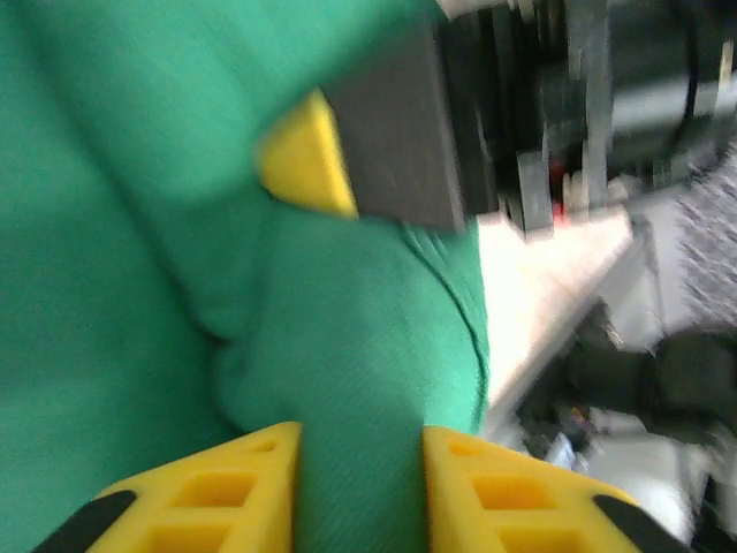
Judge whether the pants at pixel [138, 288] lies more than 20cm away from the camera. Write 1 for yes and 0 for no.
0
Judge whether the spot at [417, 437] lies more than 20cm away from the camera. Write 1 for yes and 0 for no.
0
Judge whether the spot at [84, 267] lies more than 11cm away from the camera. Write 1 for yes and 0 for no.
1
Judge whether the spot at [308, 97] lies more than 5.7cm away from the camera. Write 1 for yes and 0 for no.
1
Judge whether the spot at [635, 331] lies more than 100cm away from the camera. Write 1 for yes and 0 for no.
0
